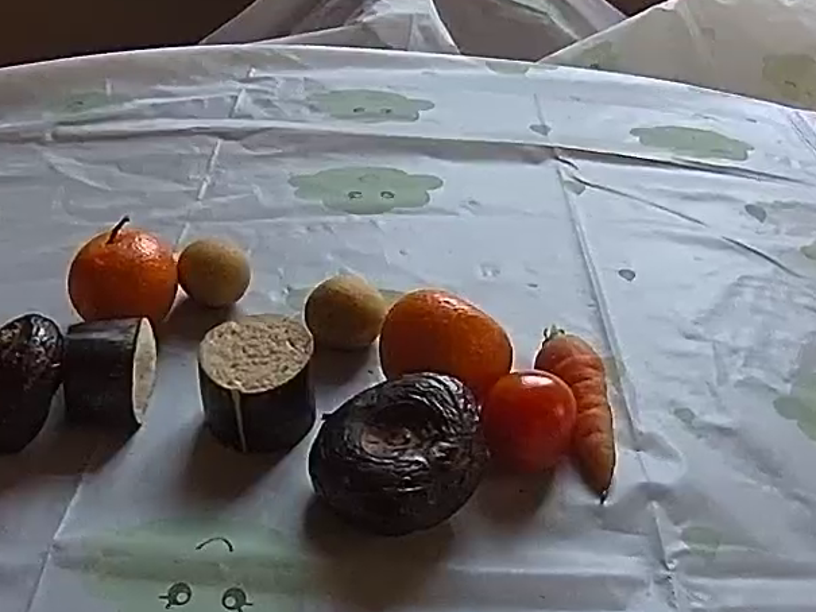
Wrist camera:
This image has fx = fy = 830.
Gust hitting the carrot on its outward-facing side: would it move left or right in the photo?
left
In a selfie-style mirrored version of this photo, is the carrot on the right side?
no
